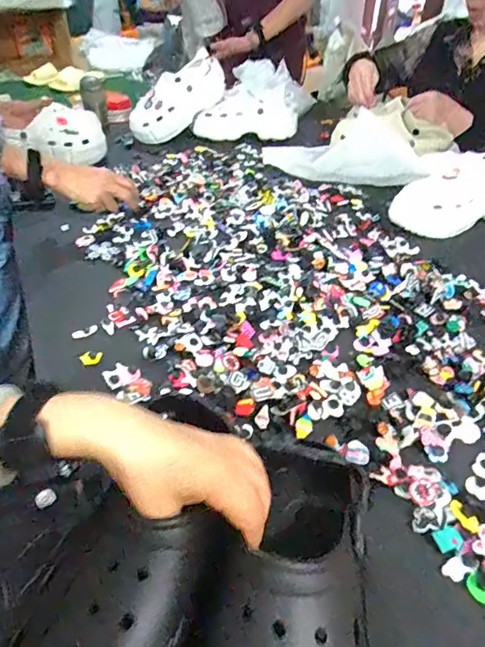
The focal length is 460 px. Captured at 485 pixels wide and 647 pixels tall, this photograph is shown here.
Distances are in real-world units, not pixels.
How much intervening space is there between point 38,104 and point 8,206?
354 millimetres

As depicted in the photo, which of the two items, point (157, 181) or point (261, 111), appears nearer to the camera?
point (157, 181)

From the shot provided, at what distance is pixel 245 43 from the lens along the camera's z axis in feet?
5.125

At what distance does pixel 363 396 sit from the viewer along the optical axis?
1.769ft

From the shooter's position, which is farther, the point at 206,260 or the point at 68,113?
the point at 68,113

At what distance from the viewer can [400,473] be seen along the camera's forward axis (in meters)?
0.463

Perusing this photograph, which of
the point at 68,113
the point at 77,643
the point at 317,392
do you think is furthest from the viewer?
the point at 68,113

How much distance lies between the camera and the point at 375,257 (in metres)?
0.756

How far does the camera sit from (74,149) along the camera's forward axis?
1.044 meters

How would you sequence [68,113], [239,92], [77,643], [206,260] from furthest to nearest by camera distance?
1. [239,92]
2. [68,113]
3. [206,260]
4. [77,643]

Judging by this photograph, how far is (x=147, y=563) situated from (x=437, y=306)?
1.757 feet

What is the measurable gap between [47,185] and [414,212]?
63.9 centimetres

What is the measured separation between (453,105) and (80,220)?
34.84 inches

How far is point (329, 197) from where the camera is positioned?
959 mm

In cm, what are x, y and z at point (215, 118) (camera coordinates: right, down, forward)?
(-6.9, -51.7, 118.0)

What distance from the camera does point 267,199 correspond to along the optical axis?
35.67 inches

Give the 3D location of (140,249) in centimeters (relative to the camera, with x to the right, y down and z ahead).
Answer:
(-17.0, -12.4, 76.9)

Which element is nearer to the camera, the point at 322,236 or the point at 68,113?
the point at 322,236

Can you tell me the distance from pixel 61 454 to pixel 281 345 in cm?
33.7

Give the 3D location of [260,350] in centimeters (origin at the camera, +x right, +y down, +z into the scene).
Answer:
(2.3, 3.4, 59.3)

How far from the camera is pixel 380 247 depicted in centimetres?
79.0

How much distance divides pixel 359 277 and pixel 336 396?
0.250 metres

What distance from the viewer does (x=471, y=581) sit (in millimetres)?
387
